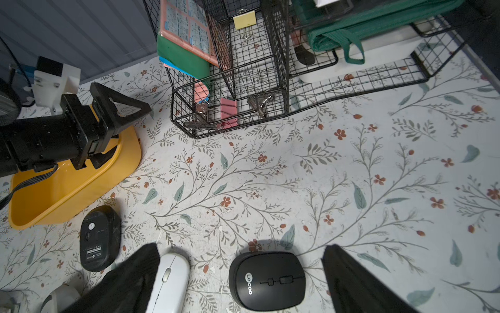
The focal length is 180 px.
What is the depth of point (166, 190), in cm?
32.8
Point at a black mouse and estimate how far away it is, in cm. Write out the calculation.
Pixel: (266, 280)
Endpoints: (229, 284), (305, 279)
Size in the image = √((305 − 229)² + (284 − 279)²) = 76 px
Real size ≈ 9.7 cm
Depth = focal length × real size / size in the image = 180 × 9.7 / 76 = 23.0 cm
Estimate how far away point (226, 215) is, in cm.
28.4
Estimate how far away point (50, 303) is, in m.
0.27
